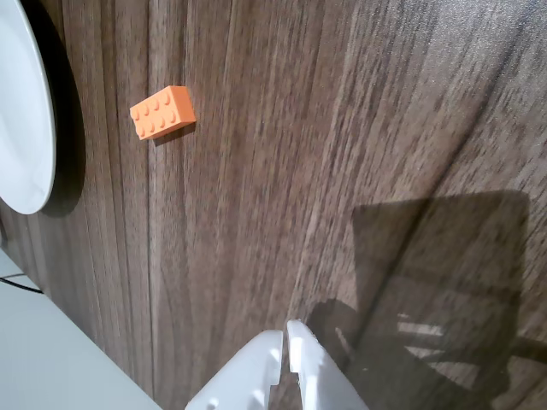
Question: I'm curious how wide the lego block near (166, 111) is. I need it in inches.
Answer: Maybe 0.7 in.

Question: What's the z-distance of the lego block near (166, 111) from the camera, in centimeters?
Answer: Roughly 14.3 cm from the viewpoint.

